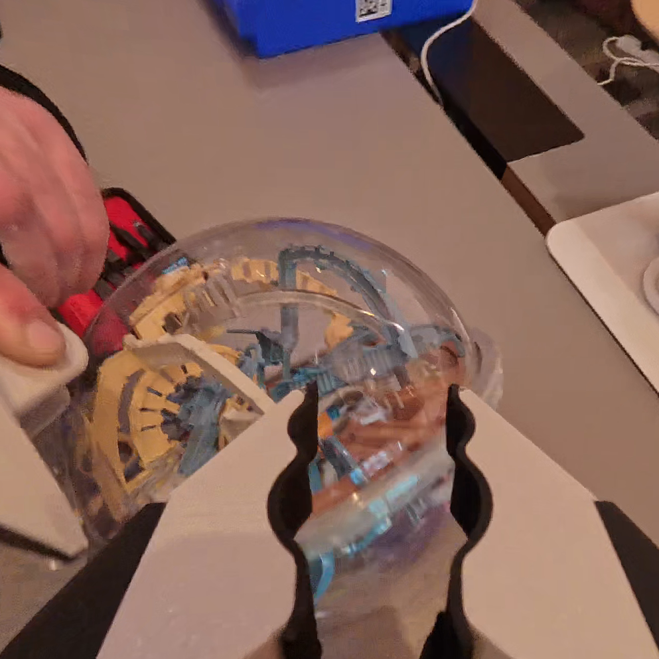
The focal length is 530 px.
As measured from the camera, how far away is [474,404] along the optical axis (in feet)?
0.391

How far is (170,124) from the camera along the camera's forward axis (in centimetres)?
60.5

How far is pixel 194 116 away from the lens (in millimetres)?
611

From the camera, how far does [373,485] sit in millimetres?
162

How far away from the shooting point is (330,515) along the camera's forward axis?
15.7cm

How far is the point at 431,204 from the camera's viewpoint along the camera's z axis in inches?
20.39

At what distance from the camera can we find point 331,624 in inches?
11.57

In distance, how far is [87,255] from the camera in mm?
217

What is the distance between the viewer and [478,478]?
93 mm
